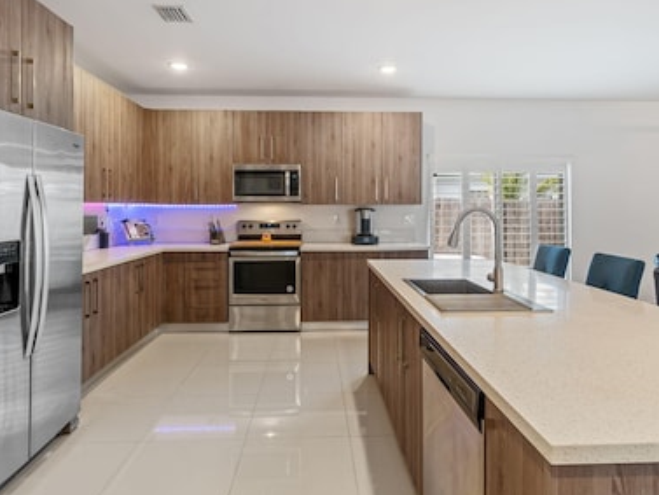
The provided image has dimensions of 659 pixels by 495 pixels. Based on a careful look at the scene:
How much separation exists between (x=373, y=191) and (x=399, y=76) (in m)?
1.26

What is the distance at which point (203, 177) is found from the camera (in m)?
5.08

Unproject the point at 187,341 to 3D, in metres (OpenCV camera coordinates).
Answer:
(-1.36, 0.90, 4.64)

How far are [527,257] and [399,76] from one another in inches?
108

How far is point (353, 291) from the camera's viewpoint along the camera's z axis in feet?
16.2

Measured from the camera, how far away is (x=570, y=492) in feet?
2.69

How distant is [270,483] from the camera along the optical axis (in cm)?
227

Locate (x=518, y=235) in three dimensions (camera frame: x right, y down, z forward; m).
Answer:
(2.30, -0.16, 5.62)

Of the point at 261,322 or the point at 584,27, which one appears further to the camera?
the point at 261,322

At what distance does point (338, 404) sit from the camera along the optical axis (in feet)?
10.2

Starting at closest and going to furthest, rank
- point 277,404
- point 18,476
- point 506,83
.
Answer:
point 18,476 < point 277,404 < point 506,83

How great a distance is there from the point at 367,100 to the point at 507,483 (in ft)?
16.2

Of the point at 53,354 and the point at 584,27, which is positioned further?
the point at 584,27

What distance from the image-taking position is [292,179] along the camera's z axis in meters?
5.06

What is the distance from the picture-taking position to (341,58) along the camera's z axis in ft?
13.2

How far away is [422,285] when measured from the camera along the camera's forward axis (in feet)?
7.85

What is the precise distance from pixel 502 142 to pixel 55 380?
5.03 metres

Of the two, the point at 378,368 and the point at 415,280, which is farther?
the point at 378,368

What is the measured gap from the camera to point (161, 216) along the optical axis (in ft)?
17.7

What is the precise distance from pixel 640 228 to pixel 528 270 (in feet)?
12.0

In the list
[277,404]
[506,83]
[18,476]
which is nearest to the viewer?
[18,476]

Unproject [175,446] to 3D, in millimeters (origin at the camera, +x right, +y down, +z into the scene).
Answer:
(-824, 1066, 2625)

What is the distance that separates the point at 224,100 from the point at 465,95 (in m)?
2.78
